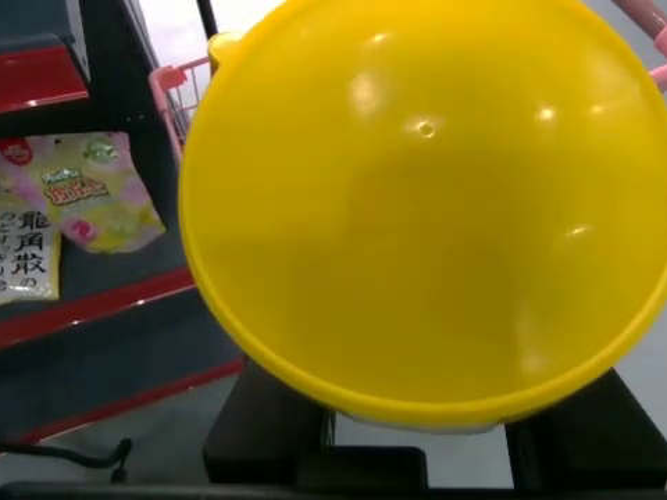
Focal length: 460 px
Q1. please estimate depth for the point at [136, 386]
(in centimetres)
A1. 107.5

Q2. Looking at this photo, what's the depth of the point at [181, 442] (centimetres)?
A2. 112.5

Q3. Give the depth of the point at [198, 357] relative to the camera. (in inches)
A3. 43.3

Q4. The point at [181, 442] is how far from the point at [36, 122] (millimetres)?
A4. 756

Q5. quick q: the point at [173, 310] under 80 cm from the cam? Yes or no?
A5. no

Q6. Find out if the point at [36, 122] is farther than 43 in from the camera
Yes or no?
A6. no

